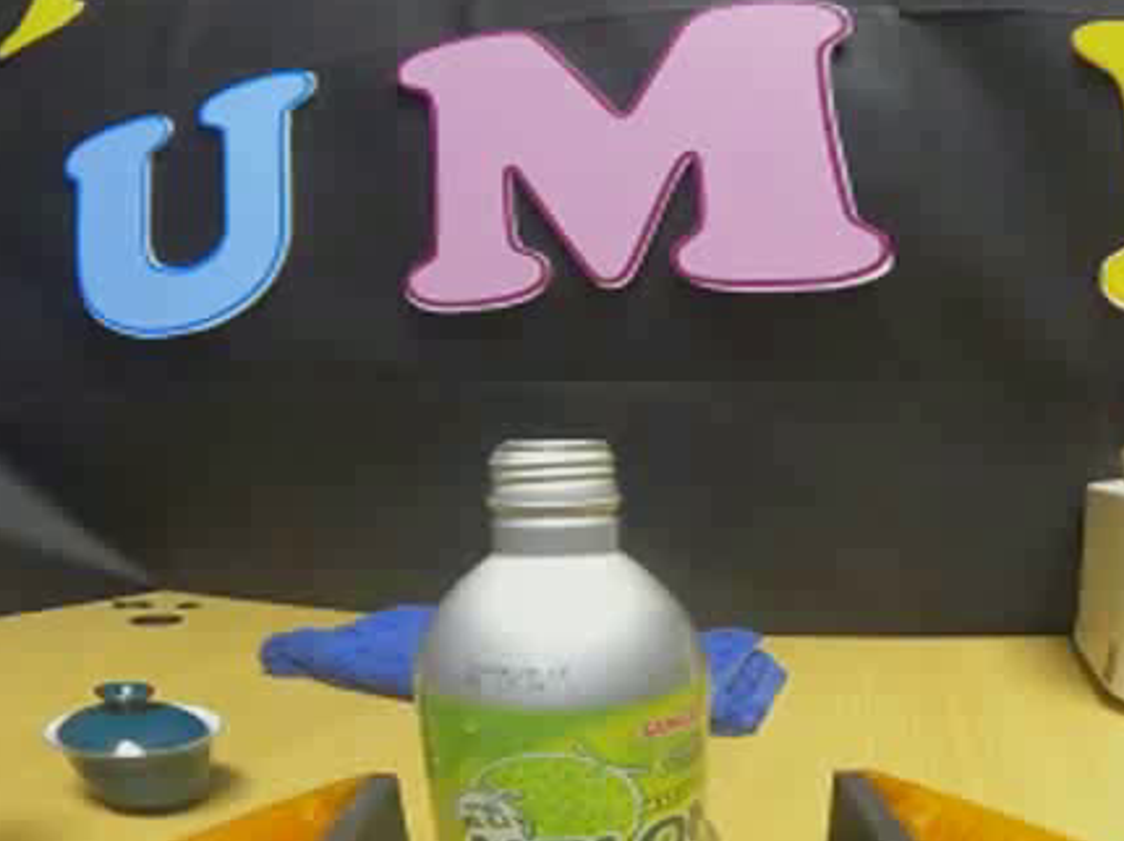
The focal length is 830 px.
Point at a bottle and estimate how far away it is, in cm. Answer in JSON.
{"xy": [565, 677], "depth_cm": 15.2}
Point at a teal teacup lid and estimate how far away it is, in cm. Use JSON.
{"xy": [124, 729], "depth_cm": 30.2}
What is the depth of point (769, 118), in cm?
50.5
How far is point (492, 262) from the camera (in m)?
0.581
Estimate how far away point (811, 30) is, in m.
0.482
